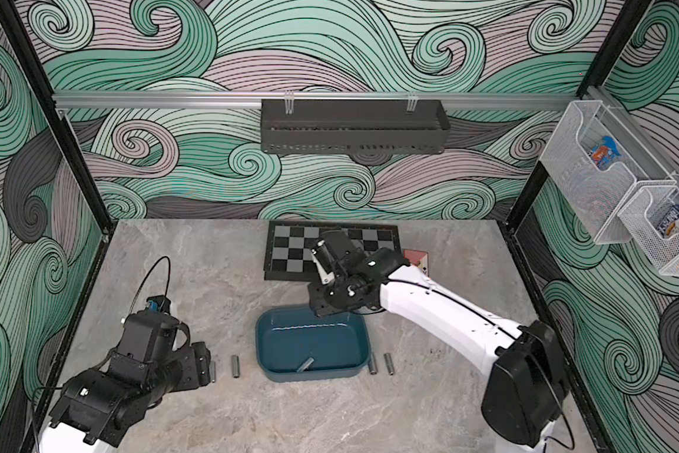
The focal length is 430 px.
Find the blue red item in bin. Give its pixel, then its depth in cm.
(607, 149), 84.4 cm
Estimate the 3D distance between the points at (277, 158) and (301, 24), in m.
0.338
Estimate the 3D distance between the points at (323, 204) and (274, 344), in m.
0.447
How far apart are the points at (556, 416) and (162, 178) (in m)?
1.000
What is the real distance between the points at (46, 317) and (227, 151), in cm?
58.5
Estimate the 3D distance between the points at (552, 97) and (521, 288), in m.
0.461
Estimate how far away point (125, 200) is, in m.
1.219
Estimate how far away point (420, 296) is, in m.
0.571
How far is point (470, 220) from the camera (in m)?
1.264
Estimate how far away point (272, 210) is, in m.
1.245
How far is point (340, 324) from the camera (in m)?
0.999
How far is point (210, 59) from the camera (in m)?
0.920
